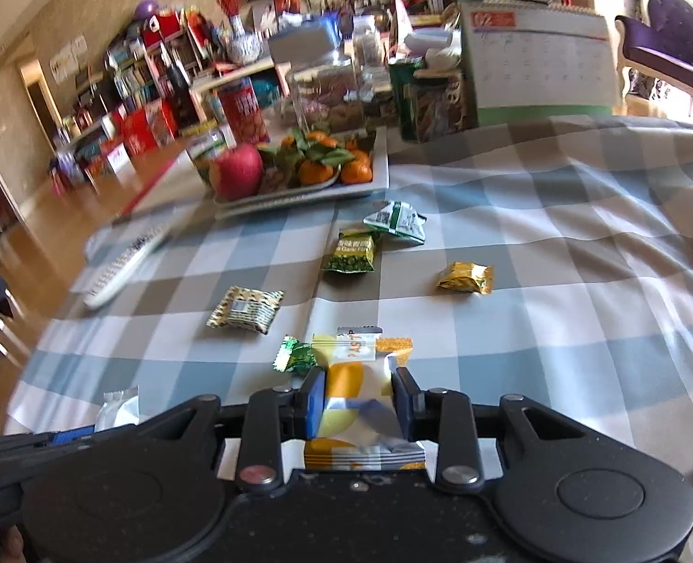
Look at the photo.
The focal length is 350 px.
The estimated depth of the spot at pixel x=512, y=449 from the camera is 2.6 in.
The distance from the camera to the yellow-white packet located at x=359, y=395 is 4.6 in.
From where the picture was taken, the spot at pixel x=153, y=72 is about 88.9 in away.
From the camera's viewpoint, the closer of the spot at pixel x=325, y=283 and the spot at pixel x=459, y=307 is the spot at pixel x=459, y=307.
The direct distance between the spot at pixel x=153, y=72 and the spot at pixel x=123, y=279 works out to 115.1 in.
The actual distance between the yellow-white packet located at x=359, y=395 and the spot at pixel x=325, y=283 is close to 8.7 in.
